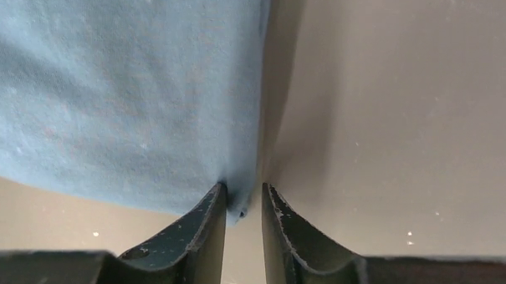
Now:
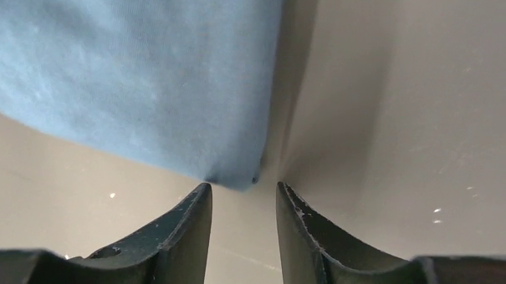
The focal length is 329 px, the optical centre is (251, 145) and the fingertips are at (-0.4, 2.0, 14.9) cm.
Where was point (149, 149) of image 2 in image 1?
[143, 195]
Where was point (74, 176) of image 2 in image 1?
[53, 219]
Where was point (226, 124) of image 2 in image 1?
[219, 165]
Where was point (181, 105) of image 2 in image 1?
[173, 152]
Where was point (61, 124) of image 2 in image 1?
[46, 176]
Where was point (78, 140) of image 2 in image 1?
[65, 191]
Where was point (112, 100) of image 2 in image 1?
[102, 153]
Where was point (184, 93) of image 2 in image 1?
[175, 141]
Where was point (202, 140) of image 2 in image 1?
[198, 178]
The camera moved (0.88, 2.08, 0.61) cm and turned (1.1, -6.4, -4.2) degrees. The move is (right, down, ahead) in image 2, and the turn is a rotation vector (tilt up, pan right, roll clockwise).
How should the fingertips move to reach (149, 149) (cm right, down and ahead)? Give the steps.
Match in image 1: (143, 195)
Lens distortion: small
With the camera's turn undone = (143, 195) rotated by (-1.1, 6.4, 4.2) degrees = (179, 193)
Disparity in y = 193 - 149 = 44 px
Pixels from centre = 193 - 145 = 48 px
Depth = (focal length × move down - pixels from centre × move ahead) / disparity = (329 × 2.08 - 48 × 0.61) / 44 = (684.32 - 29.28) / 44 = 655.04 / 44 = 14.9 cm
Right of the camera = (x - centre x) × depth / focal length = (149 - 251) × 14.9 / 329 = -4.6 cm
Down from the camera = (y - centre y) × depth / focal length = (149 - 145) × 14.9 / 329 = 0.2 cm
From the fingertips = (right, down, depth) - fingertips = (-4.6, 0.2, 14.9) - (-0.4, 2.0, 14.9) = (-4.2, -1.8, 0.0) cm
Would the fingertips close on that exact spot? maybe
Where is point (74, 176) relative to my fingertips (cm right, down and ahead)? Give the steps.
Match in image 1: (53, 219)
Lens distortion: small
With the camera's turn undone = (53, 219) rotated by (-1.1, 6.4, 4.2) degrees = (95, 209)
Disparity in y = 209 - 176 = 33 px
Pixels from centre = 209 - 145 = 64 px
Depth = (focal length × move down - pixels from centre × move ahead) / disparity = (329 × 2.08 - 64 × 0.61) / 33 = (684.32 - 39.04) / 33 = 645.28 / 33 = 19.6 cm
Right of the camera = (x - centre x) × depth / focal length = (74 - 251) × 19.6 / 329 = -10.5 cm
Down from the camera = (y - centre y) × depth / focal length = (176 - 145) × 19.6 / 329 = 1.8 cm
From the fingertips = (right, down, depth) - fingertips = (-10.5, 1.8, 19.6) - (-0.4, 2.0, 14.9) = (-10.1, -0.2, 4.7) cm
Would the fingertips close on that exact spot? no
